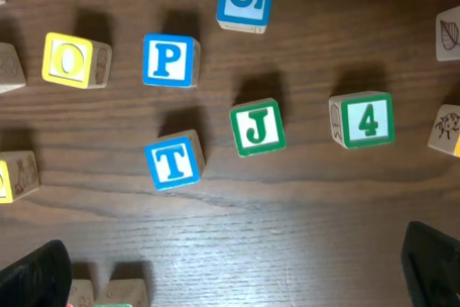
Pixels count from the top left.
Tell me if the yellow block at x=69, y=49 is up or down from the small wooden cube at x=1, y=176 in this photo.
up

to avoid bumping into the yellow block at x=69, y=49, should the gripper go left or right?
right

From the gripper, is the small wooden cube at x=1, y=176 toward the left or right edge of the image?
left

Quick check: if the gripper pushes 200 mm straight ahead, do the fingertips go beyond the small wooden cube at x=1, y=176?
yes

